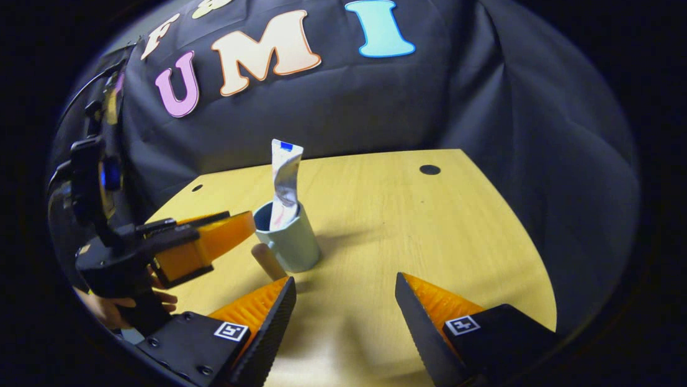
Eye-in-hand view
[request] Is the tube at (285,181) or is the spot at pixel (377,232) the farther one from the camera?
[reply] spot at pixel (377,232)
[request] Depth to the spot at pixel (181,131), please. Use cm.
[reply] 55.4
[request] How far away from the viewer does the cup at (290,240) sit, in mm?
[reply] 250
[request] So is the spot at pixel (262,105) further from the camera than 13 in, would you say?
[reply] yes
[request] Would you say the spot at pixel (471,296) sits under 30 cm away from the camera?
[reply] yes
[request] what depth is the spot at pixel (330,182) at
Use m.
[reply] 0.511
